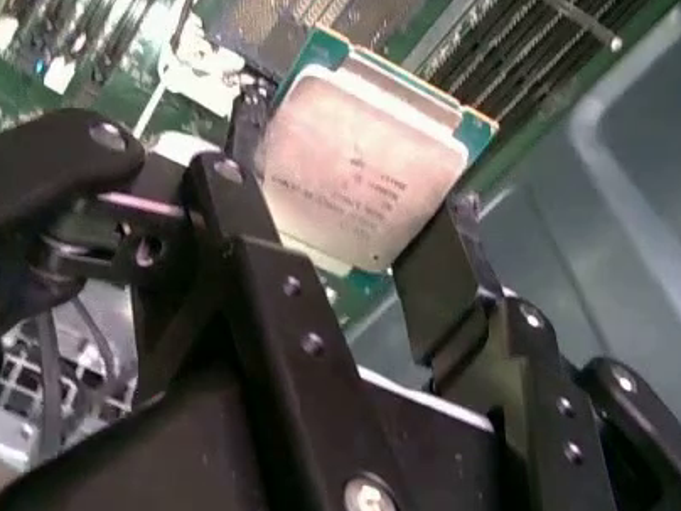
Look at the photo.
> Guess how far point (466, 274) is from the lens. [inches] Round it.
5 in.
> Point (668, 182) further away than the cpu at (359, 169)? (Y/N)
Y.
> Any idea how far the cpu at (359, 169) is from point (128, 258)? [inches] Round it.
2 in.
> point (445, 233) vs point (128, 258), which is further away
Point (445, 233).
> Is it the case that point (351, 96) is closer to the camera than point (19, 275)? (Y/N)
N.
> How far does the camera sit from point (128, 172)? [inches] Round it.
4 in.
